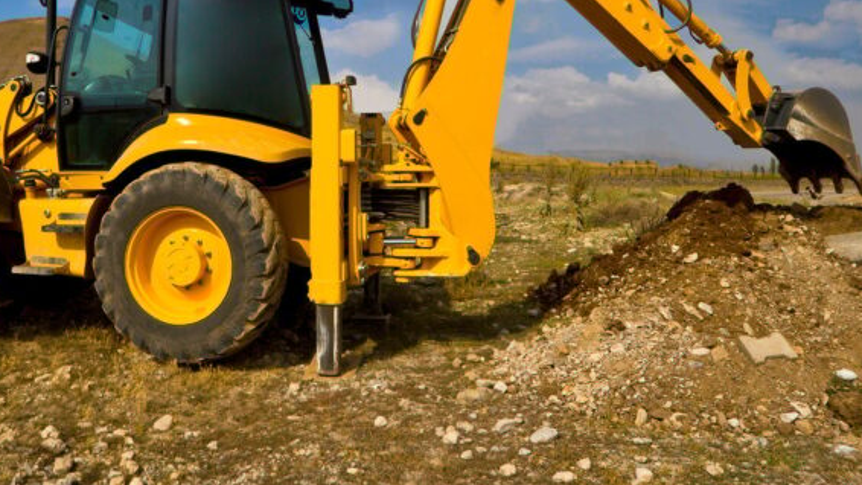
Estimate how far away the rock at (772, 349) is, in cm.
455.5
